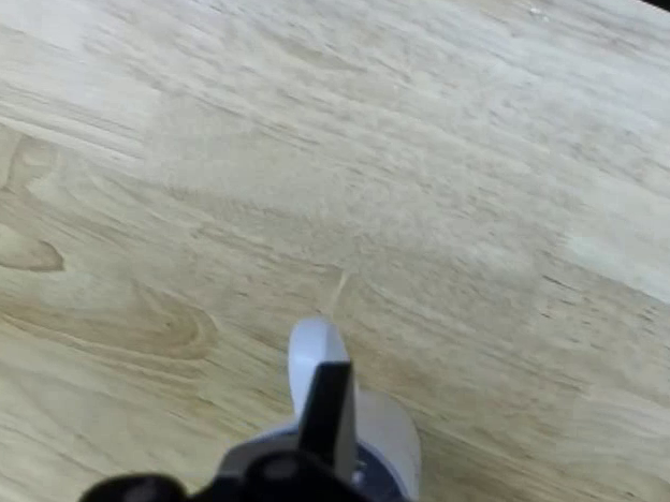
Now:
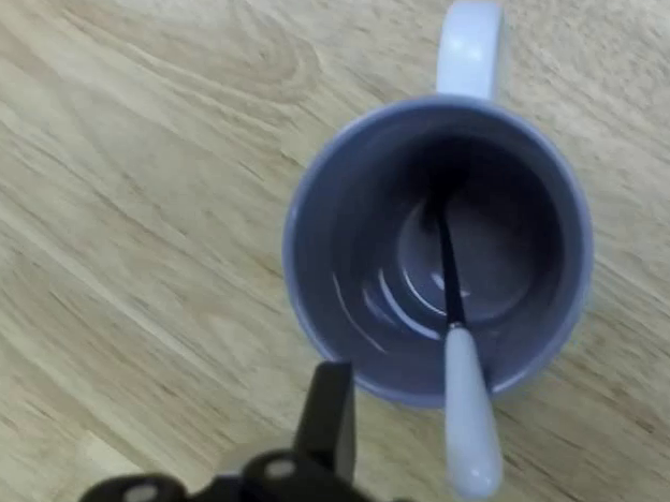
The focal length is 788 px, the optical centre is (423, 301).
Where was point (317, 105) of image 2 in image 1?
[219, 356]
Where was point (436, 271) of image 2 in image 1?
hidden
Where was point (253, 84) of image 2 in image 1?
[166, 348]
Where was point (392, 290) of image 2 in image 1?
hidden
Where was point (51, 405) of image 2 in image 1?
out of view
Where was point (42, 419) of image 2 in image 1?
out of view
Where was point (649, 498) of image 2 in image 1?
out of view
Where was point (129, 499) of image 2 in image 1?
on the gripper
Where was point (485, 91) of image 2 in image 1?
hidden
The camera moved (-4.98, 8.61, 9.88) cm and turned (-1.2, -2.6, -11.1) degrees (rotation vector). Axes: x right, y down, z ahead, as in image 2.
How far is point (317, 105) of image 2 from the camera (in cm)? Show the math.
Match in image 1: (219, 356)
Lens distortion: small
Without the rotation = (219, 356) rotated by (1.2, 2.6, 11.1) degrees = (252, 303)
Disparity in y = 303 − 105 = 198 px
Pixels from centre = 303 − 301 = 2 px
Depth = (focal length × move down − pixels from centre × move ahead) / disparity = (788 × 8.61 − 2 × 9.88) / 198 = (6784.68 − 19.76) / 198 = 6764.92 / 198 = 34.2 cm
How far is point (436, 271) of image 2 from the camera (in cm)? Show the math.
Match in image 1: hidden, so can't triangulate
Depth by eye ≈ 33.1 cm
